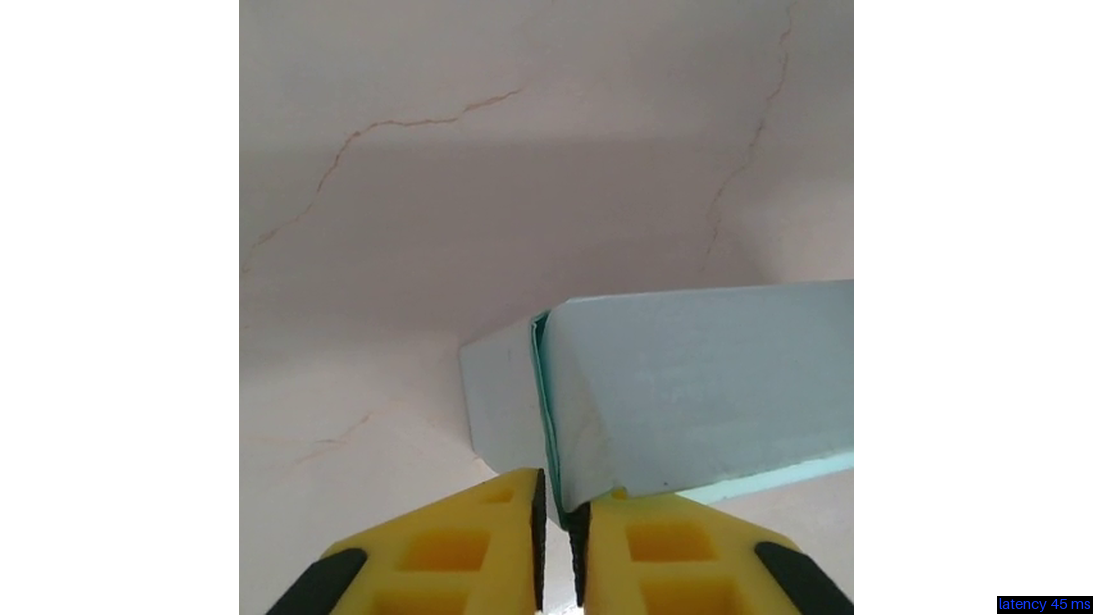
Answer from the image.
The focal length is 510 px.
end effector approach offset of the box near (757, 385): 0.7 cm.
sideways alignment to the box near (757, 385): 3.6 cm right.
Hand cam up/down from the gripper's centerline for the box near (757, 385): Up.
